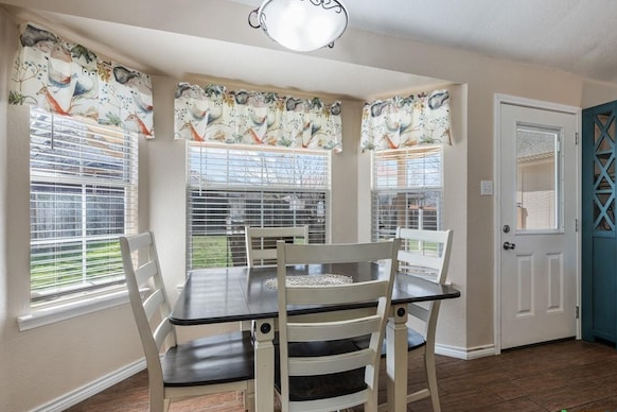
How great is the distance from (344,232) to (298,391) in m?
1.75

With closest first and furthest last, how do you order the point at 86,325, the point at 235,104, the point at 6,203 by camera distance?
the point at 6,203
the point at 86,325
the point at 235,104

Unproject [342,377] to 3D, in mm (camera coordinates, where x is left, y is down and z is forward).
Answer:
(-145, 723, 1311)

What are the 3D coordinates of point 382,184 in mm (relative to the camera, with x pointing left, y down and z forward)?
(-658, -191, 2820)

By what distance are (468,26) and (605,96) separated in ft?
5.83

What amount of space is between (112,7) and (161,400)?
198cm

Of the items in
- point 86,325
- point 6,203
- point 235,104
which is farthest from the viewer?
point 235,104

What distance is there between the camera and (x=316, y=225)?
2.80 meters

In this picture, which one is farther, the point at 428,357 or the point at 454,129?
the point at 454,129

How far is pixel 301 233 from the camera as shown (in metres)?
2.28

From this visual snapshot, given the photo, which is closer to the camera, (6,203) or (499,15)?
(6,203)

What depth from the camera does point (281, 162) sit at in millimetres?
2702

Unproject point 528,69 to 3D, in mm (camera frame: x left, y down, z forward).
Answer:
(-1815, -1120, 2632)

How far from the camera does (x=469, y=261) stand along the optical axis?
7.93 ft

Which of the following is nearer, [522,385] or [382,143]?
[522,385]

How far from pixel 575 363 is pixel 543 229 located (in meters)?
1.03

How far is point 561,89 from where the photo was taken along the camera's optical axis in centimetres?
273

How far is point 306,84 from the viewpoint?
253cm

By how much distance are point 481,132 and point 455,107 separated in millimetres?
280

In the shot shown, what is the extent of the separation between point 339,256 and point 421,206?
1793mm

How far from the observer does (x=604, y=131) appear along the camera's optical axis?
2.61 metres

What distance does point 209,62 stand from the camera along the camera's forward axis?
2.19 meters

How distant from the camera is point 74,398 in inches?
71.9
